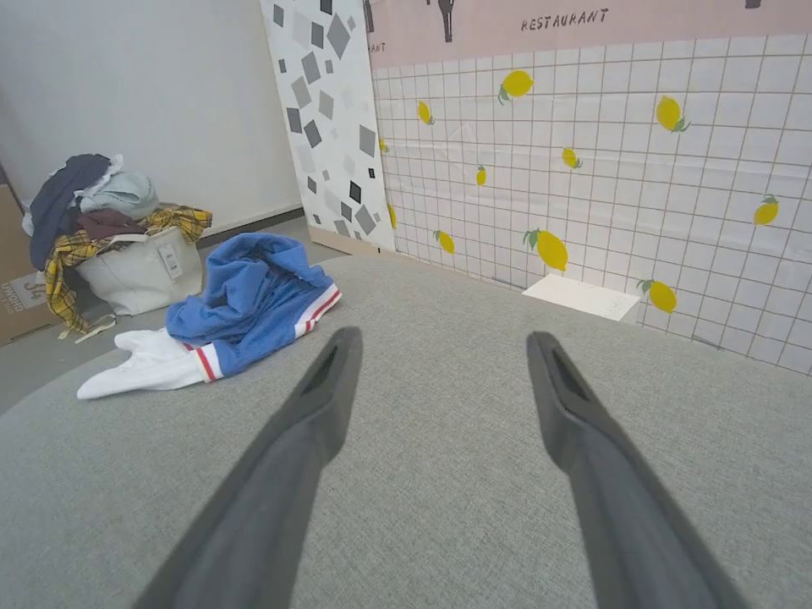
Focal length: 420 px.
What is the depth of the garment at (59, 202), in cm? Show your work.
Physical span ≈ 36.3 cm
Endpoints: (30, 259), (86, 154)
Span in pixels = √((86 − 30)² + (259 − 154)²) = 119 px
Distance from the camera = focal length × physical span ÷ span in pixels = 420 × 36.3 ÷ 119 = 128.1 cm
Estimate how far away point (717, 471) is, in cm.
25.5
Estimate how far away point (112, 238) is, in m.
1.240
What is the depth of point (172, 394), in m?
0.378
